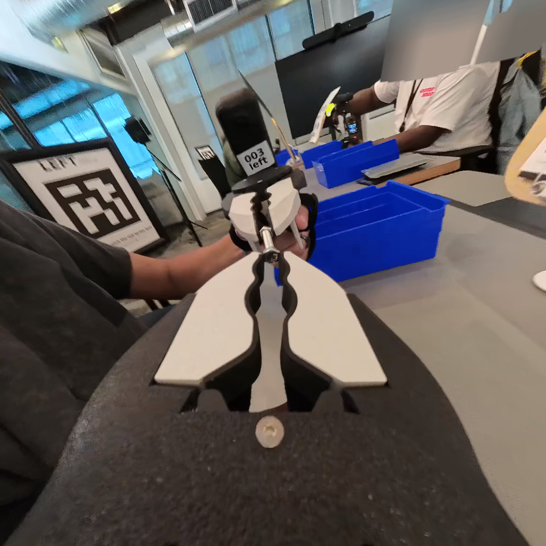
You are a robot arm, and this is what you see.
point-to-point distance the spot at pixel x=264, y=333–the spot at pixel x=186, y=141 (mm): 5467
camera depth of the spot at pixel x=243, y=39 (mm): 3936
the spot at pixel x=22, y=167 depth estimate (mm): 488
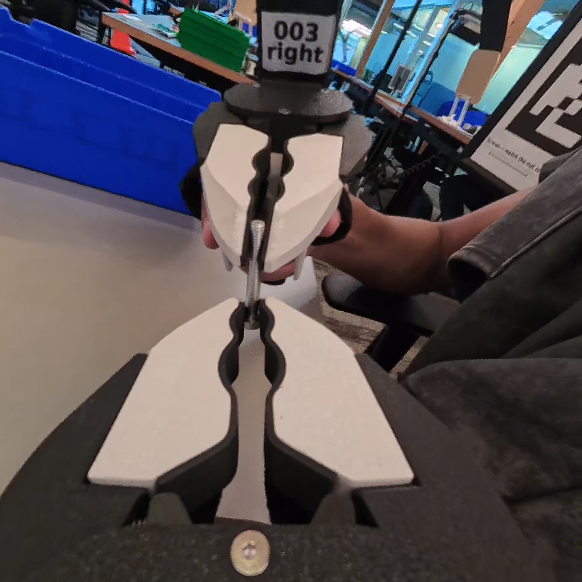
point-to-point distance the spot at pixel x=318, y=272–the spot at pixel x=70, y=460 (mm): 1865
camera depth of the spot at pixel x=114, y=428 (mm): 65
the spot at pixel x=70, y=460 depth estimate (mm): 58
